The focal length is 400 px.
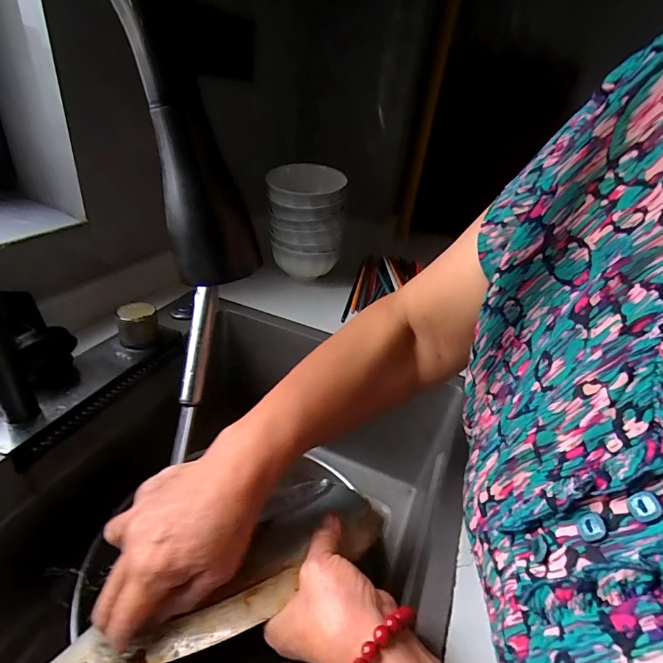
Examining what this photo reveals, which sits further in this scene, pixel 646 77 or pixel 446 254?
pixel 446 254

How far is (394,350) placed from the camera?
1.047ft

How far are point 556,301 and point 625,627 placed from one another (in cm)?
15.2

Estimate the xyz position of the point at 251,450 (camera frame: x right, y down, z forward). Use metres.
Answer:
(-0.054, 0.080, 0.271)

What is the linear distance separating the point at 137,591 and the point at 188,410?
0.125m

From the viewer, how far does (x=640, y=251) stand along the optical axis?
0.177m

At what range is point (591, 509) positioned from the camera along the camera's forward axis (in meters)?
0.179

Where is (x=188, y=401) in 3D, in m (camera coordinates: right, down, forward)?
(-0.115, 0.057, 0.322)

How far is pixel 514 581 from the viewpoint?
197mm

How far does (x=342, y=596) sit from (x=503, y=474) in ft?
0.396

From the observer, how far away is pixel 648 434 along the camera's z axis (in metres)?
0.166

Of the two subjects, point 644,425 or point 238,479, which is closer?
point 644,425

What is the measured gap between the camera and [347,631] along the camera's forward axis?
9.03 inches

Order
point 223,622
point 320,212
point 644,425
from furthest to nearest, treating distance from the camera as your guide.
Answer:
point 320,212, point 223,622, point 644,425

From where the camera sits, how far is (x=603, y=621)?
0.156 m

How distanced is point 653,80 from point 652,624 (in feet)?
0.733

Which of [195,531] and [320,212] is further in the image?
[320,212]

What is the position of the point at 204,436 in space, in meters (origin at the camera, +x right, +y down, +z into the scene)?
(-0.174, 0.144, 0.548)

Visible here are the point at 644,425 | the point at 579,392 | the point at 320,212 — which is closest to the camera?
the point at 644,425

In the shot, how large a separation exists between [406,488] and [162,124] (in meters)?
0.563

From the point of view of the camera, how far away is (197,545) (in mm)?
246

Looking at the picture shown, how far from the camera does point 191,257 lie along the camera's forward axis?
231 millimetres

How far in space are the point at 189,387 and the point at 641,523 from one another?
11.38 inches
